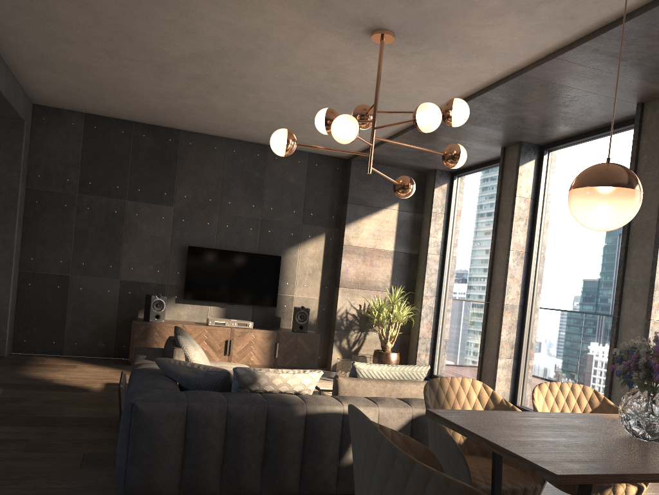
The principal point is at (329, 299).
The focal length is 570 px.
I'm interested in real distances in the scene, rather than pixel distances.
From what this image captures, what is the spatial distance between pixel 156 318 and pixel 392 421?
461 centimetres

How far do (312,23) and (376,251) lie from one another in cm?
444

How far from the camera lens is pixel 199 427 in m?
2.85

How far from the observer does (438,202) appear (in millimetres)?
8112

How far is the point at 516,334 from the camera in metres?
6.38

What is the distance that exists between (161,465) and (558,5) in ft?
11.4

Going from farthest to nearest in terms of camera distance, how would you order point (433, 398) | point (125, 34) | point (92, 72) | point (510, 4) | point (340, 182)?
1. point (340, 182)
2. point (92, 72)
3. point (125, 34)
4. point (510, 4)
5. point (433, 398)

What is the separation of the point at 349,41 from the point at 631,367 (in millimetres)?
3206

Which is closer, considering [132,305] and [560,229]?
[560,229]

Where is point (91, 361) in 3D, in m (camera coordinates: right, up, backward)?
(-2.93, -0.76, -6.99)

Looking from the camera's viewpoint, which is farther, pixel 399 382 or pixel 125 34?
pixel 125 34

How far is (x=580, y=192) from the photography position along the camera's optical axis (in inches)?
77.1

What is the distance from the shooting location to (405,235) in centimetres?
834

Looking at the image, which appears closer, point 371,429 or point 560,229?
point 371,429

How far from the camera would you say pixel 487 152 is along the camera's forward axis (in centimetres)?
688

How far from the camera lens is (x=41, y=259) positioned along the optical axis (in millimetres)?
7028

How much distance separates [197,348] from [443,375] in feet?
15.3

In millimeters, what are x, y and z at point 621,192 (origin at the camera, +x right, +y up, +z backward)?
(972, 357, -1893)

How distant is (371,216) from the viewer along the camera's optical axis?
8159mm

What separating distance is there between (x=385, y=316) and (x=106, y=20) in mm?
5067

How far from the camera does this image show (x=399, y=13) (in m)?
3.76

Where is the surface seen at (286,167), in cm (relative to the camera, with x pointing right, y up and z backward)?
(-61, 183, -792)

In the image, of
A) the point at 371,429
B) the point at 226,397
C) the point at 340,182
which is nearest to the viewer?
the point at 371,429
